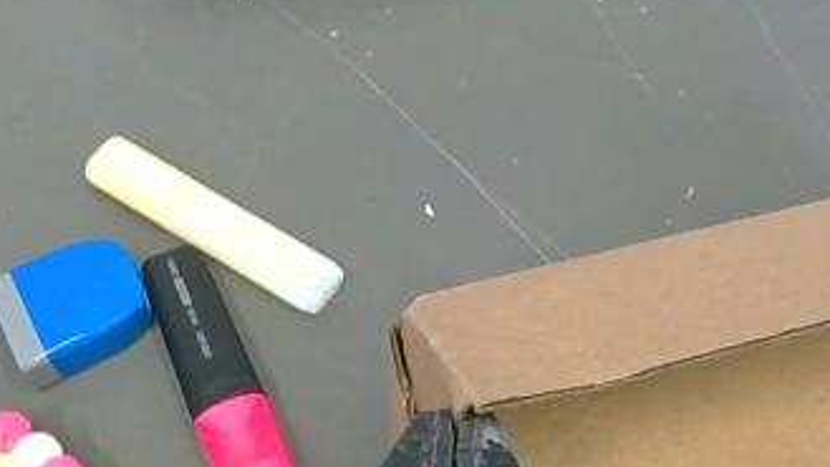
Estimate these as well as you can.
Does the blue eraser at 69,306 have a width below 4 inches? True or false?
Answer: true
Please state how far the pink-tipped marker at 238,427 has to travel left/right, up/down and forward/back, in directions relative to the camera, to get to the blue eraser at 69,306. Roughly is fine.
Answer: 3 inches left, then 2 inches up, then 1 inch forward
